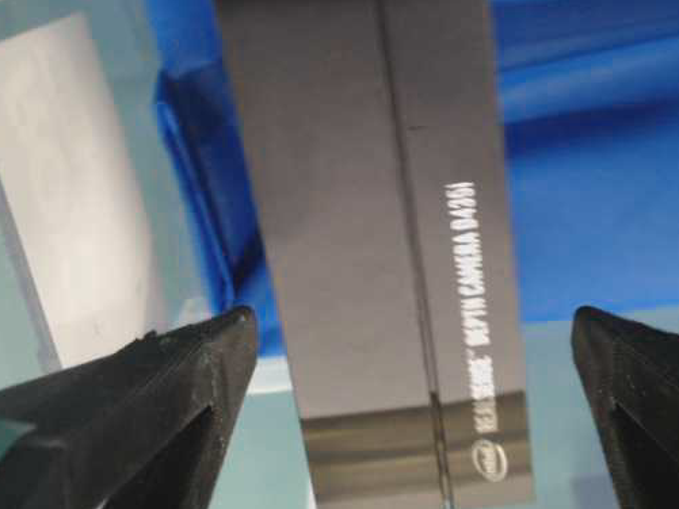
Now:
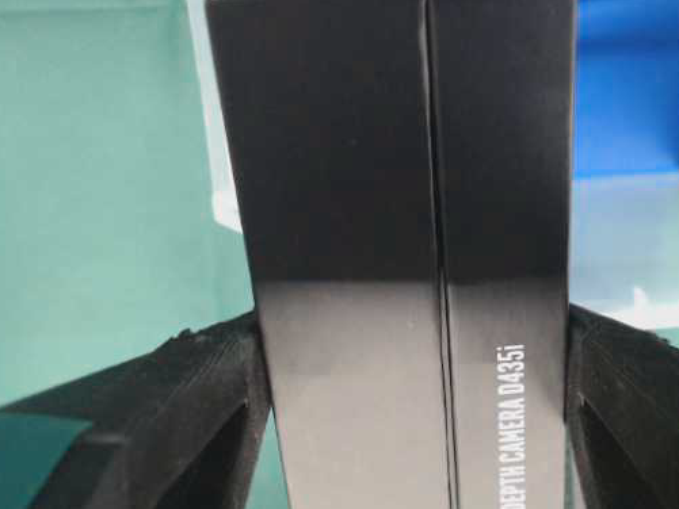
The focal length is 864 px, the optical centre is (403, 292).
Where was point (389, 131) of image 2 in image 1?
out of view
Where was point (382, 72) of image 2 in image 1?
out of view
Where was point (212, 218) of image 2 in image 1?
hidden
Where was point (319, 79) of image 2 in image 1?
out of view
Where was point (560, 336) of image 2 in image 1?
moved
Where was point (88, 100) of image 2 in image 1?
out of view
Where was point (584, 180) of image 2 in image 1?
[640, 313]
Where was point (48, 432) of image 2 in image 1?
on the gripper
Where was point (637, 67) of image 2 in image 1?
out of view
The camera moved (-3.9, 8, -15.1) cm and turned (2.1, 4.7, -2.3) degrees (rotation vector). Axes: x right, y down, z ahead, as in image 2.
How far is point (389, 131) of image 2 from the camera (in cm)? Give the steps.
Same point in image 1: out of view, so can't triangulate
Depth ≈ 13.0 cm
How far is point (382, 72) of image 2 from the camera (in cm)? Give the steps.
Same point in image 1: out of view, so can't triangulate
Depth ≈ 12.6 cm
